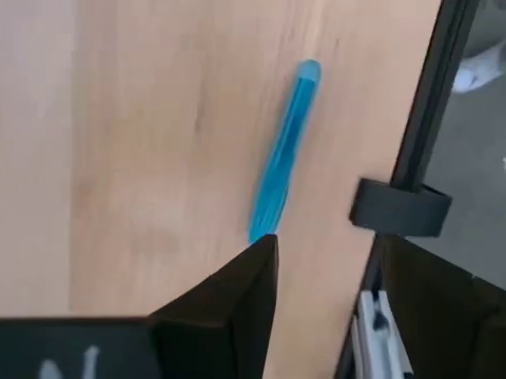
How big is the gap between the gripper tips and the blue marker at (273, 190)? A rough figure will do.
approx 63 mm

